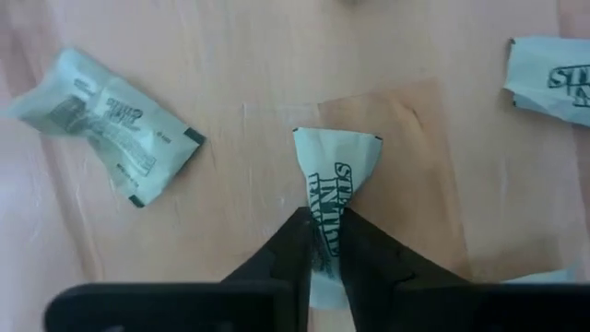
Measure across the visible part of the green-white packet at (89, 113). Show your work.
True size ≈ 5.9 cm
Opposite edges: (43, 80), (175, 174)
Apparent size = √((175 - 43)² + (174 - 80)²) = 162 px
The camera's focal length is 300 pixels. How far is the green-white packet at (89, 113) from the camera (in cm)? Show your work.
Distance = focal length × true size / apparent size = 300 × 5.9 / 162 = 10.9 cm
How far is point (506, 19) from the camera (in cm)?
9.9
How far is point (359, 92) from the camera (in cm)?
10.3
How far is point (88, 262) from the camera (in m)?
0.111
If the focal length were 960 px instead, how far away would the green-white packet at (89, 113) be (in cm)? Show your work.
Distance = focal length × true size / apparent size = 960 × 5.9 / 162 = 35.0 cm
